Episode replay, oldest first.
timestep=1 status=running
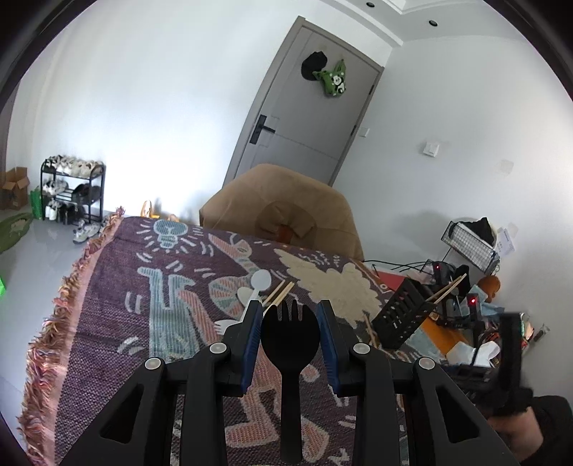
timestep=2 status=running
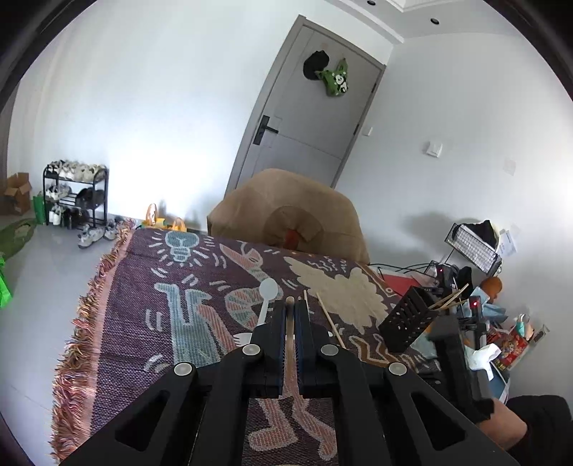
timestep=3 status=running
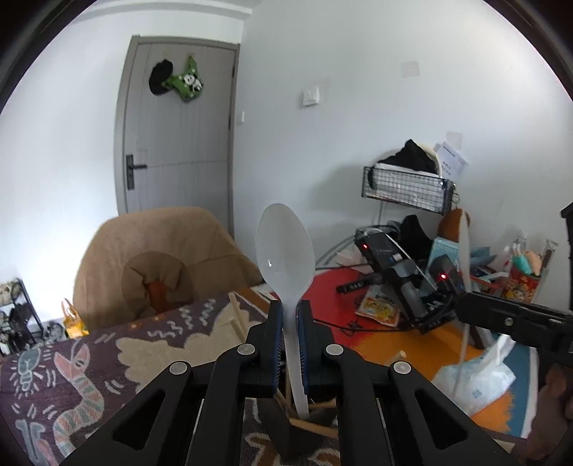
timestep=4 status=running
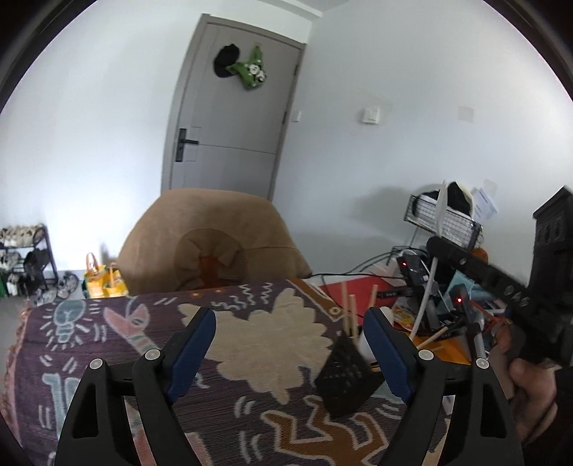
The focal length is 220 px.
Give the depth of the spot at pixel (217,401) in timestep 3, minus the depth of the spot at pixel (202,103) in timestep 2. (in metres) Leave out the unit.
-1.170

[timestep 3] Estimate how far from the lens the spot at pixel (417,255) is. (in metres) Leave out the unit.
0.495

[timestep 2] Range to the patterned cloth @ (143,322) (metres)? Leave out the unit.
0.245

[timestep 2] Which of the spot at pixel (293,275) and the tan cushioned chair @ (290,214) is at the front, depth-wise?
spot at pixel (293,275)

